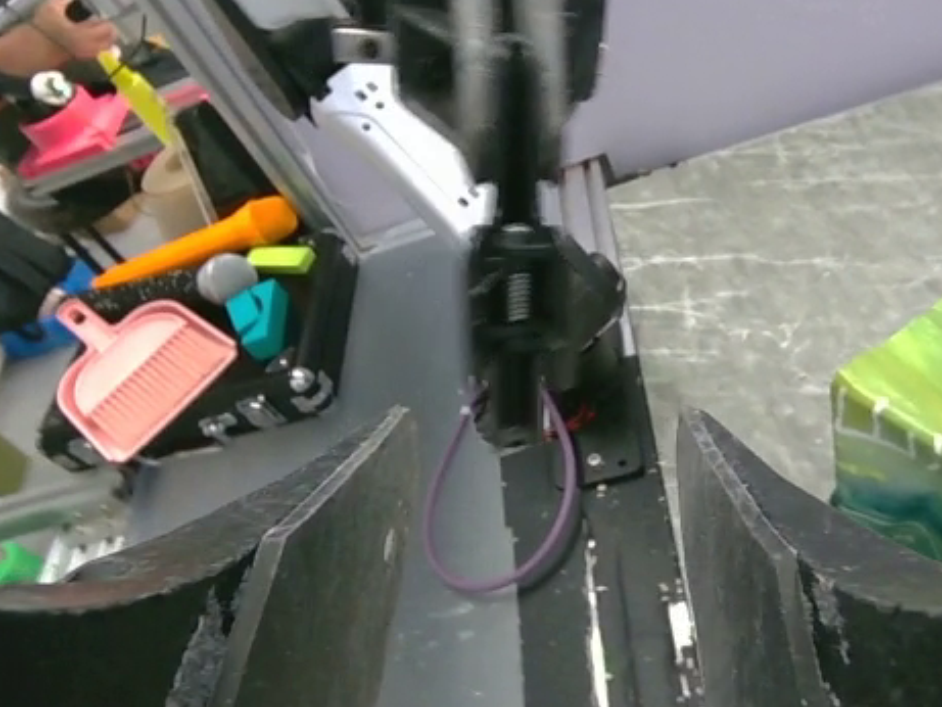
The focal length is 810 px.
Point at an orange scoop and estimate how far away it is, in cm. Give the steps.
Pixel: (264, 219)
Opposite edges: (120, 263), (294, 213)
Size in the image = √((294 - 120)² + (263 - 213)²) = 181 px
Real size ≈ 19.5 cm
Depth = focal length × real size / size in the image = 810 × 19.5 / 181 = 87.3 cm
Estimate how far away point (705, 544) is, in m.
0.124
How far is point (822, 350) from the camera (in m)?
0.636
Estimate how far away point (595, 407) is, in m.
0.654
